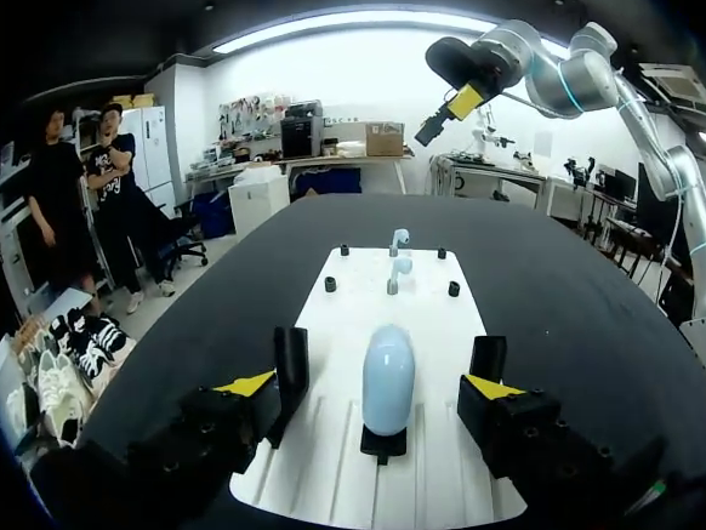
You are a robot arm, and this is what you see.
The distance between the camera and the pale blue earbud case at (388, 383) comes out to 9.5 centimetres.
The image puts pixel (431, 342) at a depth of 18.2 centimetres.
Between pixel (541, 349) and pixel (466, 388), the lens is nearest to pixel (466, 388).
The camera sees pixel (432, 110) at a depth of 250.2 centimetres.
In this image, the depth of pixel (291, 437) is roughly 11.9 centimetres.
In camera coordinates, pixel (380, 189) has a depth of 303.9 centimetres.
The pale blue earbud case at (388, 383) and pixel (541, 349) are 16.6 centimetres apart.
